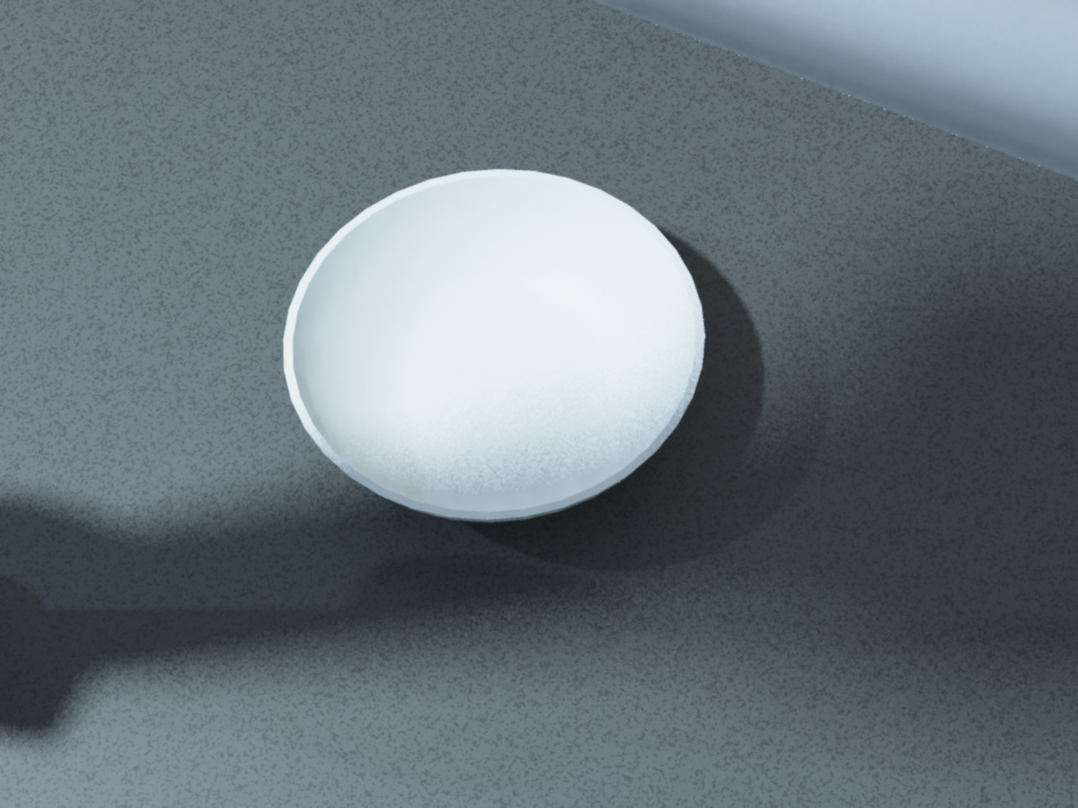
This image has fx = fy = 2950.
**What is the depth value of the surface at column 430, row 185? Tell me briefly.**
Maybe 41.5 inches.

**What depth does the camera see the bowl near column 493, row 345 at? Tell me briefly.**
Approximately 41.5 inches.

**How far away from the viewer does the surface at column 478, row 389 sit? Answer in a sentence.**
I'd estimate 41.1 inches.

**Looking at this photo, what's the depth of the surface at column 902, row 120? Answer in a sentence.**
It's 43.5 inches away.

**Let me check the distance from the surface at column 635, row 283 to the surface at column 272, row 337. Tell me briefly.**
Straight line: 5.2 inches.

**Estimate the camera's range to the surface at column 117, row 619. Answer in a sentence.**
The surface at column 117, row 619 sits about 39.5 inches away.

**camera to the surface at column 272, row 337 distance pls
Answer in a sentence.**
It's 41.9 inches away.

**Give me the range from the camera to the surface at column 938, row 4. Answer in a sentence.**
It's about 21.1 inches away.

